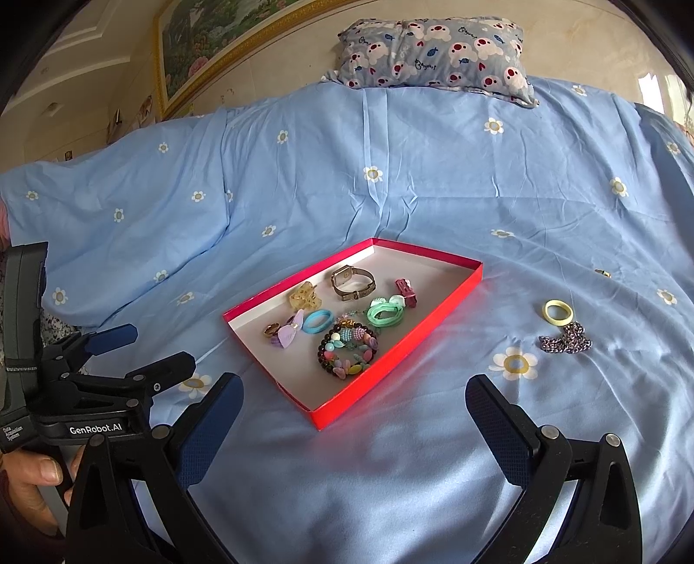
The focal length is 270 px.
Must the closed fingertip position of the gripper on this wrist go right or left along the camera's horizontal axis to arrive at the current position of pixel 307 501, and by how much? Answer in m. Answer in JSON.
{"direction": "left", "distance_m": 0.030}

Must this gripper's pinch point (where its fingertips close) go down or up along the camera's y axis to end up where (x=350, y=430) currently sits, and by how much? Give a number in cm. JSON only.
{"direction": "down", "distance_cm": 6.3}

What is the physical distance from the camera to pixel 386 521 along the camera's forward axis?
112 mm

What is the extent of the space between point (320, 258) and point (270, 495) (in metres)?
0.422

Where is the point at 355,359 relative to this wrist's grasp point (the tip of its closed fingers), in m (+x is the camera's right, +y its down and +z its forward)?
(0.001, 0.021, 0.114)

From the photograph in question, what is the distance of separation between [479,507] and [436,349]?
0.157m

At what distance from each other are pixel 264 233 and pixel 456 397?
26.23 inches

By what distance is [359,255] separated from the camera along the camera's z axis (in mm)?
452

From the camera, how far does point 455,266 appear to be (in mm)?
362

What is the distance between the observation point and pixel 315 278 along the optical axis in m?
0.403

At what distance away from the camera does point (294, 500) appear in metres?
0.135

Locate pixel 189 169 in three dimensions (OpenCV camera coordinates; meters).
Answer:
(-0.593, -0.463, 0.751)

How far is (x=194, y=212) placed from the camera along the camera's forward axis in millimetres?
749

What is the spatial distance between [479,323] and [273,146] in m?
0.749

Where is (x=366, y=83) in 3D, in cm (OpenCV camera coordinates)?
(3.8, -59.1, 56.4)

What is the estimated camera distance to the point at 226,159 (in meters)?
0.797

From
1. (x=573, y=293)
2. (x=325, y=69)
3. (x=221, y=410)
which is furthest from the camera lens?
(x=325, y=69)

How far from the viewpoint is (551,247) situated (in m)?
0.351

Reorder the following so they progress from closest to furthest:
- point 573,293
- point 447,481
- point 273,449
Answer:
point 447,481 → point 273,449 → point 573,293

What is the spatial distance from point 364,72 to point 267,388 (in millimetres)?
766

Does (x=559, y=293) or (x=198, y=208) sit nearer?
(x=559, y=293)

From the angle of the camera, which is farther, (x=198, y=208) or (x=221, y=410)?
(x=198, y=208)

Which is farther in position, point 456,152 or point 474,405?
point 456,152

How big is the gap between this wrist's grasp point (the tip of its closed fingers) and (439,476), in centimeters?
8.9

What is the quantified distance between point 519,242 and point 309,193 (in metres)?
0.523

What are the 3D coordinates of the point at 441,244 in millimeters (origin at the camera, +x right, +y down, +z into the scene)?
(146, -87, 420)

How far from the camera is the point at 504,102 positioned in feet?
1.417
